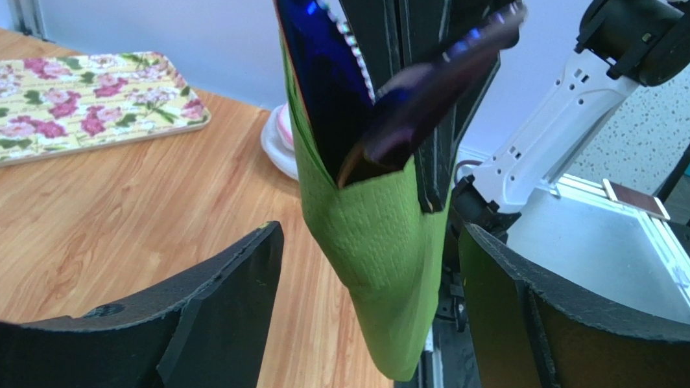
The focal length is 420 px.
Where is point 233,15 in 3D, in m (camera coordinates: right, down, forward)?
(-0.193, -0.309, 0.732)

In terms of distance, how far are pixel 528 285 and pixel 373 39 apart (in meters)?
0.08

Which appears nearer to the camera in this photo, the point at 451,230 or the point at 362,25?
the point at 362,25

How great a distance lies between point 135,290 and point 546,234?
640 millimetres

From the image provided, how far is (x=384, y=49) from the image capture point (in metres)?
0.13

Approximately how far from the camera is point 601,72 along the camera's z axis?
393mm

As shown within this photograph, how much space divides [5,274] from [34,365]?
1.645ft

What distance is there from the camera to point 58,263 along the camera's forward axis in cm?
46.4

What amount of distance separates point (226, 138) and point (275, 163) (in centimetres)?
11.3

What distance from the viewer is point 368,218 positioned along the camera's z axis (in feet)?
0.36

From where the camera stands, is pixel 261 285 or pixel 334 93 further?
pixel 261 285

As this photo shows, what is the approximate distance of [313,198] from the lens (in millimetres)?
104

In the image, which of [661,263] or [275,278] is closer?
[275,278]

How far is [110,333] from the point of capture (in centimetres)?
5.7

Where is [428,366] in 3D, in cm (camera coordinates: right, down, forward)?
(9.9, 20.3, 49.2)

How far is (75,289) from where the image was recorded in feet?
1.47

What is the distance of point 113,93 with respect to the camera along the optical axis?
670 millimetres
